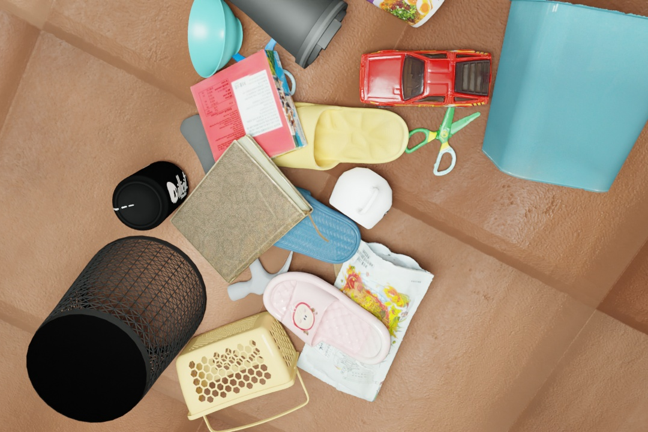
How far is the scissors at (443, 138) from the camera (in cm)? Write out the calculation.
Opposite edges: (472, 113), (441, 176)
Actual size across the line of sight ≈ 10.8 cm
Size in pixels = √((472 − 441)² + (176 − 113)²) = 70 px
Focal length ≈ 550 px
Depth = focal length × actual size ÷ size in pixels = 550 × 10.8 ÷ 70 = 84.9 cm
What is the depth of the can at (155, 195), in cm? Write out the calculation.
Opposite edges: (116, 216), (186, 176)
Actual size across the line of sight ≈ 12.1 cm
Size in pixels = √((186 − 116)² + (216 − 176)²) = 81 px
Depth = focal length × actual size ÷ size in pixels = 550 × 12.1 ÷ 81 = 82.2 cm
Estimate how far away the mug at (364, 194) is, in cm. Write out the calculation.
Opposite edges: (338, 178), (387, 212)
Actual size across the line of sight ≈ 8.9 cm
Size in pixels = √((387 − 338)² + (212 − 178)²) = 60 px
Depth = focal length × actual size ÷ size in pixels = 550 × 8.9 ÷ 60 = 81.6 cm
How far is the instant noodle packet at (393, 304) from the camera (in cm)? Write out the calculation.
Opposite edges: (397, 253), (333, 387)
Actual size across the line of sight ≈ 24.2 cm
Size in pixels = √((397 − 333)² + (387 − 253)²) = 148 px
Depth = focal length × actual size ÷ size in pixels = 550 × 24.2 ÷ 148 = 89.9 cm
